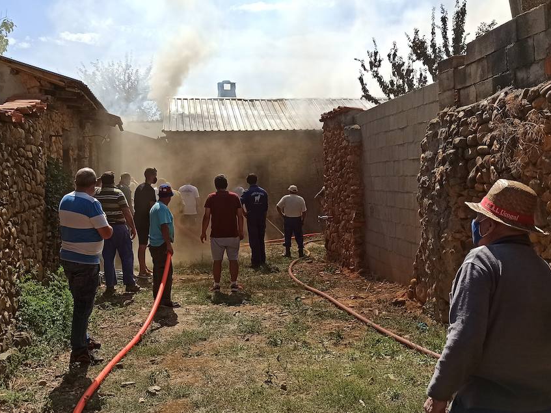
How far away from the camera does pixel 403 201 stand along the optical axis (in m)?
8.95

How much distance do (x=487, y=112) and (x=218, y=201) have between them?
4.43 meters

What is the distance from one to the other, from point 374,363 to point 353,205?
18.3 feet

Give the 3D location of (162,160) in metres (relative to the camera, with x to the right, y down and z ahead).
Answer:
(-3.79, -1.53, 19.60)

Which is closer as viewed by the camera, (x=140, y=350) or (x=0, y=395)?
(x=0, y=395)

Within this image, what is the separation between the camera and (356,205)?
10936mm

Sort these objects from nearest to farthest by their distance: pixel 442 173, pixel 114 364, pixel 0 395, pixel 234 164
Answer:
pixel 0 395, pixel 114 364, pixel 442 173, pixel 234 164

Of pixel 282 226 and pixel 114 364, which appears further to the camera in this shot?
pixel 282 226

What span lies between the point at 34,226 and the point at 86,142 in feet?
18.9

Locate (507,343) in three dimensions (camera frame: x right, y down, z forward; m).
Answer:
(0.98, 0.58, 2.54)

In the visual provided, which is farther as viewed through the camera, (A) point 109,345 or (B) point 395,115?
(B) point 395,115

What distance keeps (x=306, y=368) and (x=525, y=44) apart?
3.52 meters

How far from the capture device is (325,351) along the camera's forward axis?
615cm

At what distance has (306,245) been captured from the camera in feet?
51.7

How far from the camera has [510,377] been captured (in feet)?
8.35

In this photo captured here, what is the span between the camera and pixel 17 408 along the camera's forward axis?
452 cm

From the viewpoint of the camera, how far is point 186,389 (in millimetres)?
5049

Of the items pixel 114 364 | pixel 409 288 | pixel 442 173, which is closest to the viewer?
pixel 114 364

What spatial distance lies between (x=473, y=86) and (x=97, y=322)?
5.19m

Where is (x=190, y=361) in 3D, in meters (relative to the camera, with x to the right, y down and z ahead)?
(-0.85, 1.56, 5.87)

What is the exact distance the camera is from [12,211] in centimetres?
658

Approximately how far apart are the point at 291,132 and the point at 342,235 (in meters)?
8.95

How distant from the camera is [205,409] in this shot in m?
4.66
